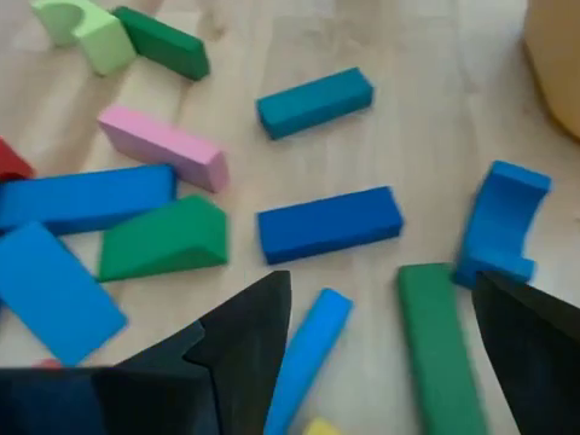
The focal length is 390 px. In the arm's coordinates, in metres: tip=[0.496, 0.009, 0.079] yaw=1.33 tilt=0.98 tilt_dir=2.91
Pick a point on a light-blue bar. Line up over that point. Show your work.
Light-blue bar: at (306, 355)
Spot straight below the gripper: (367, 361)
Gap right in the picture ≈ -0.025 m
Gap up in the picture ≈ -0.005 m
Picture right, in the arm's axes = (cos(yaw), sin(yaw)) = (cos(1.33), sin(1.33)) = (0.238, 0.971)
Picture up, in the arm's axes = (-sin(yaw), cos(yaw)) = (-0.971, 0.238)
Move = gap right × picture right + gap up × picture up = -0.025 × (0.238, 0.971) + (-0.005) × (-0.971, 0.238) = (-0.001, -0.025) m
Target = tip + move = (0.496, 0.009) + (-0.001, -0.025) = (0.495, -0.016) m
Length of the move = √((-0.001)² + (-0.025)²) = 0.025 m
Lined up already (within 0.02 m)? 0.025 ≥ 0.02, so no
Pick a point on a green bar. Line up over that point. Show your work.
Green bar: at (439, 332)
Spot straight below the gripper: (367, 361)
Gap right in the picture ≈ 0.030 m
Gap up in the picture ≈ 0.008 m
Picture right, in the arm's axes = (cos(yaw), sin(yaw)) = (cos(1.33), sin(1.33)) = (0.238, 0.971)
Picture up, in the arm's axes = (-sin(yaw), cos(yaw)) = (-0.971, 0.238)
Move = gap right × picture right + gap up × picture up = 0.030 × (0.238, 0.971) + 0.008 × (-0.971, 0.238) = (-0.001, 0.031) m
Target = tip + move = (0.496, 0.009) + (-0.001, 0.031) = (0.495, 0.040) m
Length of the move = √((-0.001)² + 0.031²) = 0.031 m
Lined up already (within 0.02 m)? 0.031 ≥ 0.02, so no
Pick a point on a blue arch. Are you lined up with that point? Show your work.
Blue arch: at (504, 224)
Spot straight below the gripper: (367, 361)
Gap right in the picture ≈ 0.070 m
Gap up in the picture ≈ 0.063 m
Picture right, in the arm's axes = (cos(yaw), sin(yaw)) = (cos(1.33), sin(1.33)) = (0.238, 0.971)
Picture up, in the arm's axes = (-sin(yaw), cos(yaw)) = (-0.971, 0.238)
Move = gap right × picture right + gap up × picture up = 0.070 × (0.238, 0.971) + 0.063 × (-0.971, 0.238) = (-0.045, 0.083) m
Target = tip + move = (0.496, 0.009) + (-0.045, 0.083) = (0.451, 0.092) m
Length of the move = √((-0.045)² + 0.083²) = 0.094 m
Lined up (within 0.02 m)? 0.094 ≥ 0.02, so no
